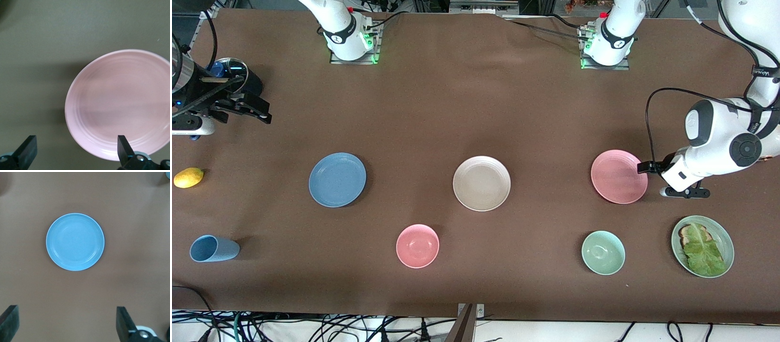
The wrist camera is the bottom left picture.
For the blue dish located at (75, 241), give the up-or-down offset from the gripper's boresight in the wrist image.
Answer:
up 3.9cm
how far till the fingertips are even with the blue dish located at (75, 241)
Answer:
about 42.9cm
